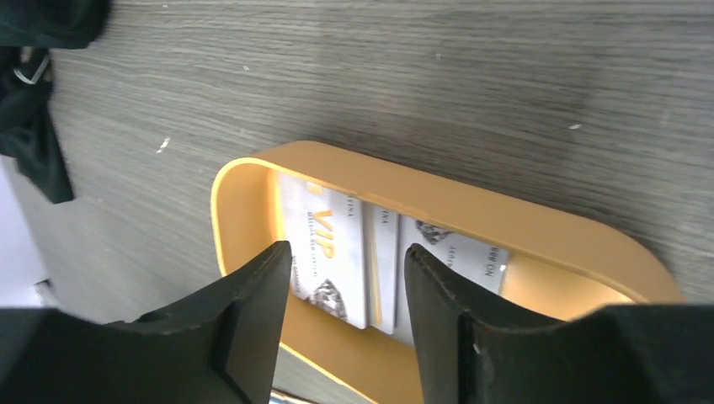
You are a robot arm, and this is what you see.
Q1. Suppose the left side of the image were blacked out. Would the part of the box seen at (581, 268) be hidden?
A1. No

Q2. To centre the box seen at (581, 268) in view, should the wrist camera pan right or left?
A2. Right

